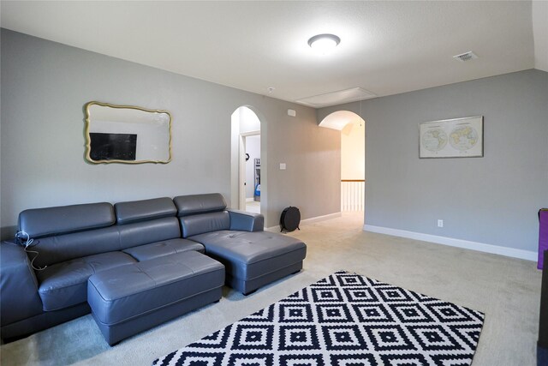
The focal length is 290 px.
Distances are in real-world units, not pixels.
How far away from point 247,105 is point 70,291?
3461 millimetres

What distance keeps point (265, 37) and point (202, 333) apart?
259 cm

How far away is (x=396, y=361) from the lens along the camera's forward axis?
5.92 feet

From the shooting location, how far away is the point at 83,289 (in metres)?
2.19

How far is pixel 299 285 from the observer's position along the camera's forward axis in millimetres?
2936

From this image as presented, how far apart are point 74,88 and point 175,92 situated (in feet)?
3.75

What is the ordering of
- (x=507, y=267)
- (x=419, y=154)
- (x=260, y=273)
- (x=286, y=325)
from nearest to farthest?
(x=286, y=325), (x=260, y=273), (x=507, y=267), (x=419, y=154)

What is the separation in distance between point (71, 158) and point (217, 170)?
1.82 m

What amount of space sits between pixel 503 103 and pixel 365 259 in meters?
2.79

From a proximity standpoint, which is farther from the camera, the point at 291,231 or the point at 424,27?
the point at 291,231

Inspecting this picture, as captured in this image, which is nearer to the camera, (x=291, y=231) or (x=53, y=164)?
(x=53, y=164)

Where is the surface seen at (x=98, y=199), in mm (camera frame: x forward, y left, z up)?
(3135, 1931, -179)

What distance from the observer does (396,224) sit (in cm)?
498

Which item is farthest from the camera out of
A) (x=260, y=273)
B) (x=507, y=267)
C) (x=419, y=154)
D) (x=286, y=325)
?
(x=419, y=154)

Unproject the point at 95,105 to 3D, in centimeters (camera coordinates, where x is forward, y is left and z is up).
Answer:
(308, 193, 83)

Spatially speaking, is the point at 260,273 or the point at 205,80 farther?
the point at 205,80

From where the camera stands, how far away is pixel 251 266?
2.65m

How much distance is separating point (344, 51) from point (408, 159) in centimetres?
255

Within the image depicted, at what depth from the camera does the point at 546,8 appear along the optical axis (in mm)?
2078

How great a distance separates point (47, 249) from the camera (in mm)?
2475

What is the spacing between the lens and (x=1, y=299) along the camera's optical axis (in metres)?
1.88

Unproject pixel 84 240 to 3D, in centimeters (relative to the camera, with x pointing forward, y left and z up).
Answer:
(269, 178, -54)

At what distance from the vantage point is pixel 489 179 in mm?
3980
